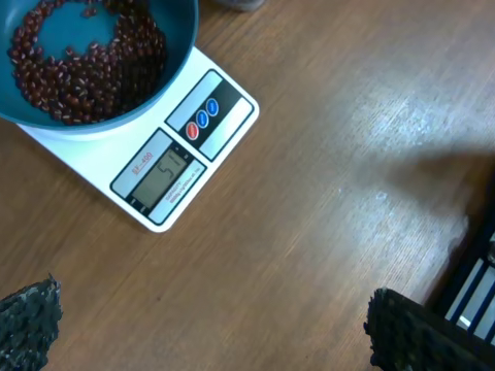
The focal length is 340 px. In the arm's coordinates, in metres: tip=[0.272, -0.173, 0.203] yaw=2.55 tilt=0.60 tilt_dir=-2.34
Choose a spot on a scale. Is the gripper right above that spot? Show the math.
Scale: pixel (150, 160)
Where the gripper would land: (190, 254)
Error right in the image ≈ -0.037 m
Error up in the image ≈ 0.081 m
Image right, in the arm's axes = (cos(yaw), sin(yaw)) = (cos(2.55), sin(2.55)) = (-0.830, 0.558)
Image up, in the arm's axes = (-sin(yaw), cos(yaw)) = (-0.558, -0.830)
Move = error right * image right + error up * image up = -0.037 * (-0.830, 0.558) + 0.081 * (-0.558, -0.830) = (-0.014, -0.088) m
Goal = tip + move = (0.272, -0.173) + (-0.014, -0.088) = (0.258, -0.261) m
Distance to move = sqrt((-0.014)^2 + (-0.088)^2) = 0.089 m
Lined up (within 0.02 m)? 0.089 >= 0.02, so no
